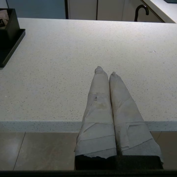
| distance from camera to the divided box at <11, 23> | 53.8 centimeters |
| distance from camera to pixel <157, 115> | 34.3 centimeters |
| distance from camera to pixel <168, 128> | 34.9 centimeters |
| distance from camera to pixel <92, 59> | 50.7 centimeters |
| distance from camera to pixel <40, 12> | 171.7 centimeters |
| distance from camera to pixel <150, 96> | 38.5 centimeters |
